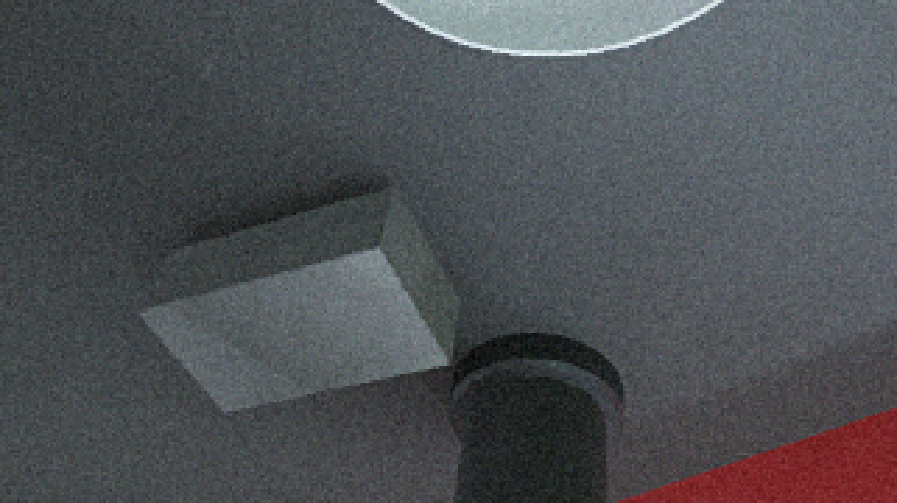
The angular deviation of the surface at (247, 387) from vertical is 90°.
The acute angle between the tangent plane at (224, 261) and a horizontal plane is 90°.
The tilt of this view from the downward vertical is 42°.
